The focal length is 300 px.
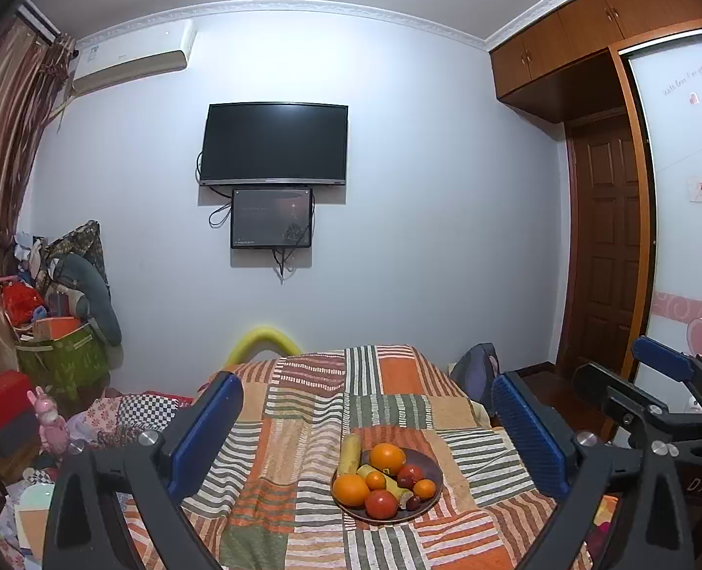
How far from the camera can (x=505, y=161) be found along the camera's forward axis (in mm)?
1693

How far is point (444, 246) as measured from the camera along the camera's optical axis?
5.470 feet

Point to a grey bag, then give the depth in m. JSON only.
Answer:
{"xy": [476, 368], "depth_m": 1.561}

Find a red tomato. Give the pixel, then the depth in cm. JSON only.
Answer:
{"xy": [381, 505], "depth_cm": 35.8}

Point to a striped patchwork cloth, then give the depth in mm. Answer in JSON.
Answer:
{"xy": [295, 442], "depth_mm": 563}

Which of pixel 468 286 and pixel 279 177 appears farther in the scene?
pixel 468 286

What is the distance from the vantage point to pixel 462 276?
67.81 inches

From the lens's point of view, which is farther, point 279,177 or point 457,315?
point 457,315

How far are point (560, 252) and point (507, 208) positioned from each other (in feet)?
2.19

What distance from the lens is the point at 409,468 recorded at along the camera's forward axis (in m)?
0.43

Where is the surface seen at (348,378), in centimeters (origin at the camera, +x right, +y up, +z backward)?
(-0.9, -25.7, -80.5)

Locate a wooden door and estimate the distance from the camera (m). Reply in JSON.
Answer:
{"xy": [608, 266], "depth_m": 1.492}

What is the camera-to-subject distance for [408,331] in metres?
1.69

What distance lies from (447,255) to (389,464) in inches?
55.56

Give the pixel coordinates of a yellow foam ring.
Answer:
(265,343)

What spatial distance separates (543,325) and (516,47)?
6.703 ft

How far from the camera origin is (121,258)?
127.1 cm

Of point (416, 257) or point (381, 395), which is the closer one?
point (381, 395)

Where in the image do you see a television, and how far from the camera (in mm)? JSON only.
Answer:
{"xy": [274, 142], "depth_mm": 1317}

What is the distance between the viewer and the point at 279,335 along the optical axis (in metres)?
1.50

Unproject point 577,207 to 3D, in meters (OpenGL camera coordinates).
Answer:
(1.667, 0.584, -1.723)

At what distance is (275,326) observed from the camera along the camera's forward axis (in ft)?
4.99

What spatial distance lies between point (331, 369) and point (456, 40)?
2.19 meters
